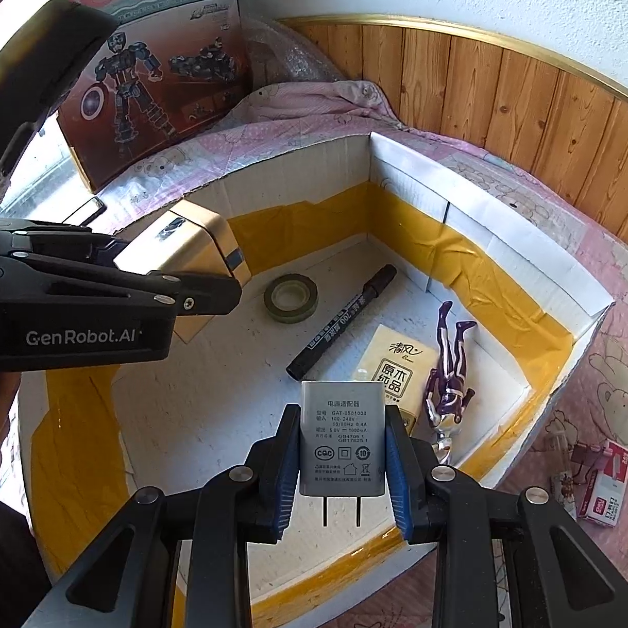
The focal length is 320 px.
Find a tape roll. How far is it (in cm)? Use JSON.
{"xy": [291, 297], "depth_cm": 28.9}
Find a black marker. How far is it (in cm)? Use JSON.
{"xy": [341, 320], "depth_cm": 26.6}
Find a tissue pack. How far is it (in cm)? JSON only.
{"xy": [393, 364], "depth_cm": 21.7}
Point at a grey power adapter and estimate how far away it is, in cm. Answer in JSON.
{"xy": [342, 436], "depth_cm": 10.5}
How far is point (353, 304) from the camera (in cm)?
27.4
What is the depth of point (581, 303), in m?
0.15
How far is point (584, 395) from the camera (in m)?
0.22
